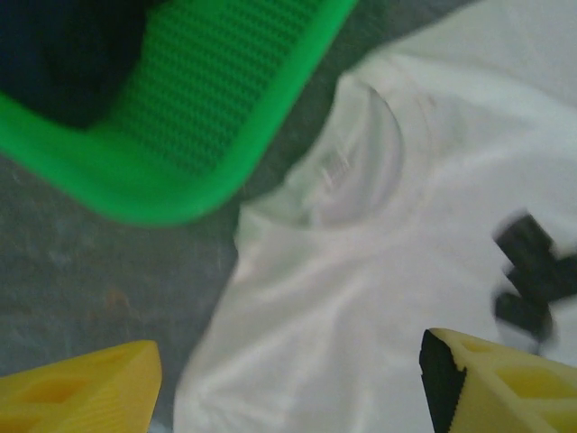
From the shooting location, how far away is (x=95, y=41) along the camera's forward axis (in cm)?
24.4

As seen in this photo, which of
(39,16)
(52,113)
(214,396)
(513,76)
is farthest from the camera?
(513,76)

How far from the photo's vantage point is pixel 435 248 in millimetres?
283

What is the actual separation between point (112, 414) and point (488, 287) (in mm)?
286

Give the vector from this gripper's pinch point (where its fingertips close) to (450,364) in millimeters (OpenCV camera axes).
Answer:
(35, -2, -17)

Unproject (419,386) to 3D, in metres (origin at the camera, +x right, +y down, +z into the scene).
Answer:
(0.104, 0.129, 0.269)

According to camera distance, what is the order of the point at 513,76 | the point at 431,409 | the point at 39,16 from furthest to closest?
1. the point at 513,76
2. the point at 39,16
3. the point at 431,409

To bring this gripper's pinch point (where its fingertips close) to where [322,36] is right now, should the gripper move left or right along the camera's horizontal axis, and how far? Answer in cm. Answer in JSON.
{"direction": "right", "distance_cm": 2.2}

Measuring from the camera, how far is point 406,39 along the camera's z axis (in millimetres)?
308

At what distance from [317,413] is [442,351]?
0.729ft

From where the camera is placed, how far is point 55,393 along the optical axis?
2.84 inches

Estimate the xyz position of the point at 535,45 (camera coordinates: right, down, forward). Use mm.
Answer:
(218, -149, 305)

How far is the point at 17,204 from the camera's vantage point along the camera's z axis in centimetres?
29.7

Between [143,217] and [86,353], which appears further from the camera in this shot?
[86,353]

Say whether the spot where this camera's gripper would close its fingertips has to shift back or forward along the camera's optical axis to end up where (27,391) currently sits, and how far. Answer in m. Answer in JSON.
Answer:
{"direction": "back", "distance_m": 0.025}

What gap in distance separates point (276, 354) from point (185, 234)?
0.120m

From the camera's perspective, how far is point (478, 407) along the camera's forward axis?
6.6 cm

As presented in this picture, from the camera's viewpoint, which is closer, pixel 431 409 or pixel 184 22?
pixel 431 409

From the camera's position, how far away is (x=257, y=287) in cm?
28.2

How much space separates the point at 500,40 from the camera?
306mm

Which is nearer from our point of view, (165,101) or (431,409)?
(431,409)

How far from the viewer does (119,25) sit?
26.3cm

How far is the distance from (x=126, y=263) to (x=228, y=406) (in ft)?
0.452

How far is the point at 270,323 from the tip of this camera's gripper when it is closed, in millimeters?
191

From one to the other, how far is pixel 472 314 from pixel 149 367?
0.264m

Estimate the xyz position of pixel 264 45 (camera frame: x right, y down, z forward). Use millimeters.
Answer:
(-17, -146, 300)

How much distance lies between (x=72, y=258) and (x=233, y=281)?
0.134m
